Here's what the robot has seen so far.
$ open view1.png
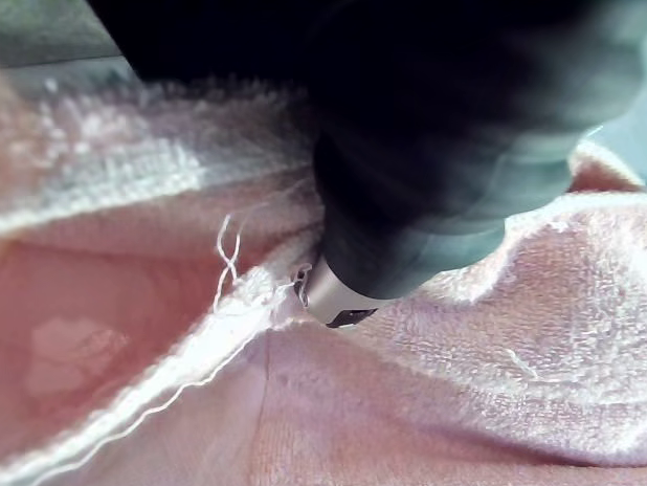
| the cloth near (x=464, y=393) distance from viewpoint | 10.8 cm |
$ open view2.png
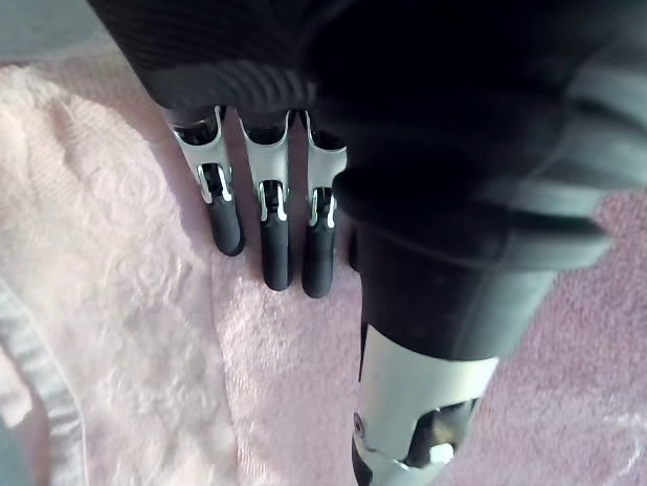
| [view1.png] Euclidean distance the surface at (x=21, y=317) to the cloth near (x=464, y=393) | 17.3 cm |
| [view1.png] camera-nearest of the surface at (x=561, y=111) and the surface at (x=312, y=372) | The surface at (x=561, y=111) |
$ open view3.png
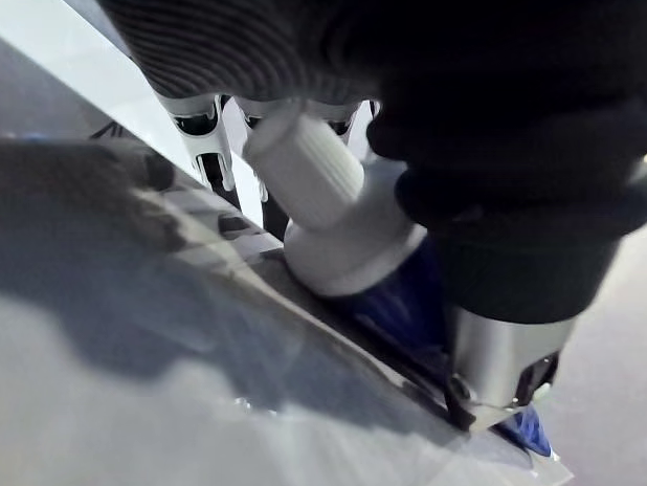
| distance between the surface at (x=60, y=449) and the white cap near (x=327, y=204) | 9.2 cm |
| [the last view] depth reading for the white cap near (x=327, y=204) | 8.4 cm |
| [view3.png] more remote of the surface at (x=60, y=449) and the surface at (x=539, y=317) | The surface at (x=539, y=317) |
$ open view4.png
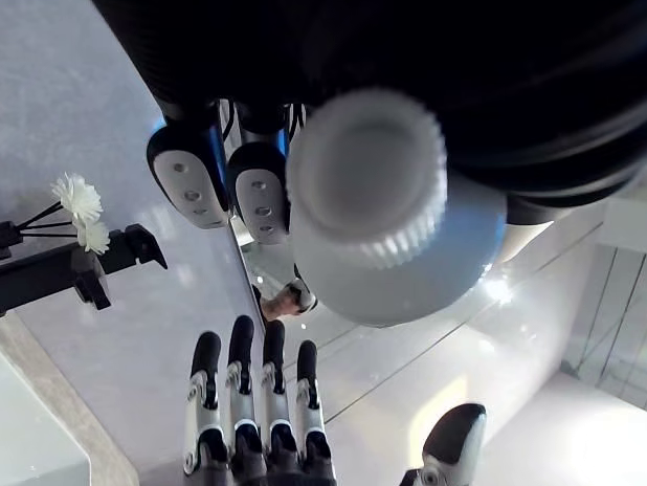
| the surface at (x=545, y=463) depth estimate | 113.7 cm |
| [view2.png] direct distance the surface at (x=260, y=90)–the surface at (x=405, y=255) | 4.5 cm |
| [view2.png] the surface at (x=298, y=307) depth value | 15.4 cm |
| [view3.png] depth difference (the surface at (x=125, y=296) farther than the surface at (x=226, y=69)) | 5.6 cm |
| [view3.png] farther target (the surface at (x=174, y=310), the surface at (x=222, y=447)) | The surface at (x=174, y=310) |
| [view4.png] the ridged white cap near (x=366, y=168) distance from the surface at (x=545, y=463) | 161.7 cm |
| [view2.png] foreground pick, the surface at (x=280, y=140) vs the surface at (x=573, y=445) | The surface at (x=280, y=140) |
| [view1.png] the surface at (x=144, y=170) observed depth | 12.5 cm |
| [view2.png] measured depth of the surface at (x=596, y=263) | 12.1 cm |
